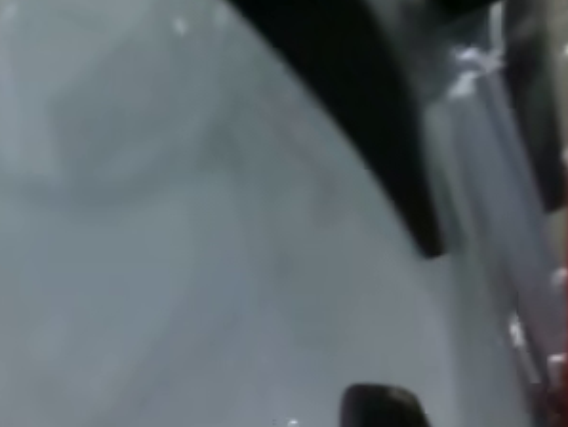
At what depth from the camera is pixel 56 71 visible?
0.922ft

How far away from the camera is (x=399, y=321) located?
0.251m

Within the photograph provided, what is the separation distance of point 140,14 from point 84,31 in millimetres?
15

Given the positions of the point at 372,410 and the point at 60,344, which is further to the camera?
the point at 60,344

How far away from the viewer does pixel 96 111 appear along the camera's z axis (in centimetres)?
27.6

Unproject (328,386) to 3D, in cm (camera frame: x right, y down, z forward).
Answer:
(0.9, 3.6, 25.0)

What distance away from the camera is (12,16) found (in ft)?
0.941

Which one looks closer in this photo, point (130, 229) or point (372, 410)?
point (372, 410)

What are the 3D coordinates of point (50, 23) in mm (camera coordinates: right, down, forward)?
(-58, -48, 285)

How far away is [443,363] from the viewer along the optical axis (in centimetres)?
24.8

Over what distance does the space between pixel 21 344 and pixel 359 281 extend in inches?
3.08

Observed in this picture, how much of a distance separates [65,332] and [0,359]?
0.016 m

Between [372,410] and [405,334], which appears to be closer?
[372,410]

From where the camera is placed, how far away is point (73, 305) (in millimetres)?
264

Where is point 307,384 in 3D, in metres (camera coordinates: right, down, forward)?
(0.005, 0.036, 0.251)

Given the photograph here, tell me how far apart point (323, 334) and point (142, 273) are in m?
0.043

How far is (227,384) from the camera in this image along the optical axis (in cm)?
25.4

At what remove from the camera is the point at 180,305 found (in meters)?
0.260

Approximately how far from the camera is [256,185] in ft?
0.865

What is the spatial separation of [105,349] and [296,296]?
4.5 centimetres
